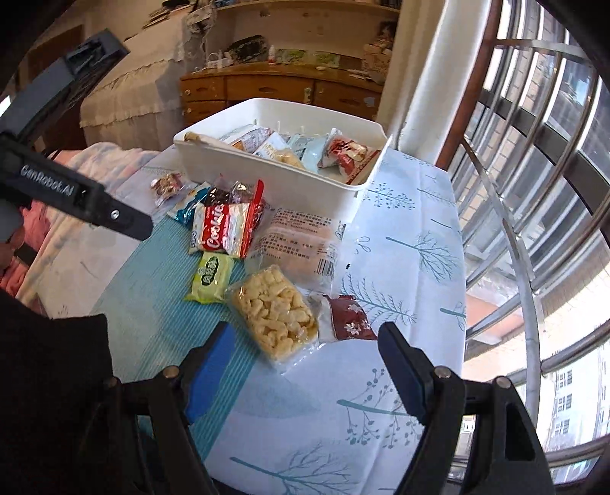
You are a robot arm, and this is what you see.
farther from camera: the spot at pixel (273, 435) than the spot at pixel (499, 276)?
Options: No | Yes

No

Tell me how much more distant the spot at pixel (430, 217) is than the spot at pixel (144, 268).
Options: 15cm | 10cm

10cm

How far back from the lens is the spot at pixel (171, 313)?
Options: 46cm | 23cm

23cm

